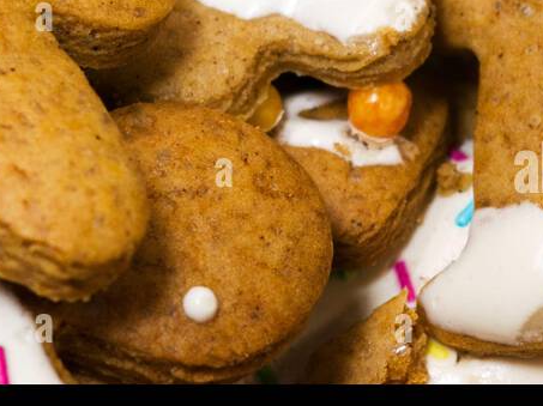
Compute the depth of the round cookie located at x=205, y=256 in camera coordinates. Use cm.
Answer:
26 centimeters
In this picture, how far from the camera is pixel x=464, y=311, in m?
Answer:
0.27 meters
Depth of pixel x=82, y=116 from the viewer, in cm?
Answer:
25 centimeters
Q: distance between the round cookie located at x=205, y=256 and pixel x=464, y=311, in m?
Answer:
0.03 meters
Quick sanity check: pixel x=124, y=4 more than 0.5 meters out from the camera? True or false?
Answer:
false
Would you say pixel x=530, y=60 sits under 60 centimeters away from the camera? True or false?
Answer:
true
